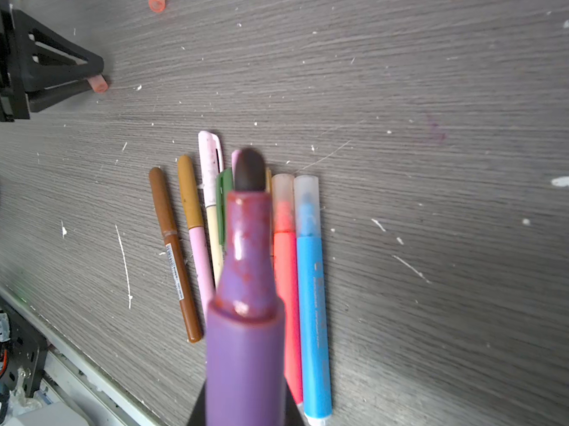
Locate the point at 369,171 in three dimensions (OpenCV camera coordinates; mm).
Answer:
(48, -23, 178)

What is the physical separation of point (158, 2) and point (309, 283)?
28.2cm

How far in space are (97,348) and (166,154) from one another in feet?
0.617

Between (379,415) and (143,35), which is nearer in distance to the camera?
(379,415)

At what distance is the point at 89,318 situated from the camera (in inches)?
10.51

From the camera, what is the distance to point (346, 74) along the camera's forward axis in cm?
19.1

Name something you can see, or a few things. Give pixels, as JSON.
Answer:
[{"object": "purple pen", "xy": [248, 315]}]

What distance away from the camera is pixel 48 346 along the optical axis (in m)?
0.291

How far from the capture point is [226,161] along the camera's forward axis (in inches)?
8.69

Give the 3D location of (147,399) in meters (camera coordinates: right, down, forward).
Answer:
(-0.114, 0.145, 0.224)

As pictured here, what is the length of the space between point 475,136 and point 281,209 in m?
0.106

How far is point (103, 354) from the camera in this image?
0.826ft

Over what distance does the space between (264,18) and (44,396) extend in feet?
1.349

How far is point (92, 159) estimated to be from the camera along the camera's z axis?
0.974 feet

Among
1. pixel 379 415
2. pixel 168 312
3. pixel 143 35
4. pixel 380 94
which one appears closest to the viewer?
pixel 379 415

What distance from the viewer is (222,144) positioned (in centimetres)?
22.4

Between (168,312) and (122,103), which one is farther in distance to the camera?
(122,103)

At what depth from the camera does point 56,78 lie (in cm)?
25.0
